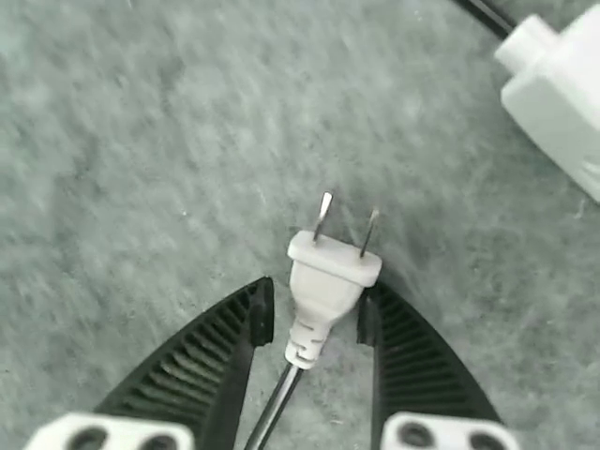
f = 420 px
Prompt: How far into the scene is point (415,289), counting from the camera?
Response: 11.9 centimetres

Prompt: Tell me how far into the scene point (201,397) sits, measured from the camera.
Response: 8.3 centimetres

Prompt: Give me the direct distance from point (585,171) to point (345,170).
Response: 5.7 centimetres

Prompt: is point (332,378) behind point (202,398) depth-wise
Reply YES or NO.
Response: YES

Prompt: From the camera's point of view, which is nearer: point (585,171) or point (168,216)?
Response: point (585,171)

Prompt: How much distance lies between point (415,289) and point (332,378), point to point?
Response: 3.7 centimetres

